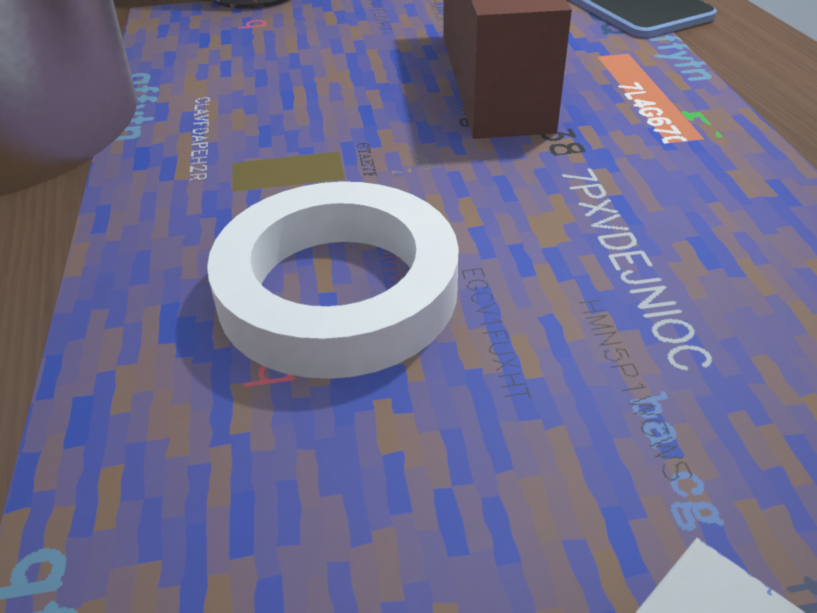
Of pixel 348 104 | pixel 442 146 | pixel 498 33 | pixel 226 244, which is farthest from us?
pixel 348 104

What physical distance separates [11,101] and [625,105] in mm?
363

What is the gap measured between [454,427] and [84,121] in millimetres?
298

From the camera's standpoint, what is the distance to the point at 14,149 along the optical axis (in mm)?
428

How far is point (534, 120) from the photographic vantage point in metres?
0.467

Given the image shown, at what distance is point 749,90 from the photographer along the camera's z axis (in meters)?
0.511

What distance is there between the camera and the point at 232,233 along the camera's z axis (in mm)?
367

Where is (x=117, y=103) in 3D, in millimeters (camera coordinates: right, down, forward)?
(-180, -125, 478)

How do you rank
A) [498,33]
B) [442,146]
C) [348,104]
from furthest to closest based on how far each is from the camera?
1. [348,104]
2. [442,146]
3. [498,33]

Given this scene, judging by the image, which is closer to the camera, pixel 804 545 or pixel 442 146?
pixel 804 545

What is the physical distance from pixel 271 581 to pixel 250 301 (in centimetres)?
11.9

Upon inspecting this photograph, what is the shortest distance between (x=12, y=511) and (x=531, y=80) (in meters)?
0.342

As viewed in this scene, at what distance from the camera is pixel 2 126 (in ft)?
1.368

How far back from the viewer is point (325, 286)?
374 millimetres

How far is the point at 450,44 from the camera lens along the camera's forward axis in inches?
21.42

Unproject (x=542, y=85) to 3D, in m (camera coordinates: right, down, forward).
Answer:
(0.078, -0.129, 0.453)

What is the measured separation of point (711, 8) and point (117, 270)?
478mm

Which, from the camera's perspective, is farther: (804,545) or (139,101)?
(139,101)

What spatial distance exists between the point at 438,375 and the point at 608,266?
110 millimetres

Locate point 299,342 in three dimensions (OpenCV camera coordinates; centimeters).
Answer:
(-4.4, 1.5, 31.6)

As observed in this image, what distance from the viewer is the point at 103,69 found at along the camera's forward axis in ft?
1.503

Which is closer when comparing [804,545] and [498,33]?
[804,545]

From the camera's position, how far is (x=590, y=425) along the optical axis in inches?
12.10
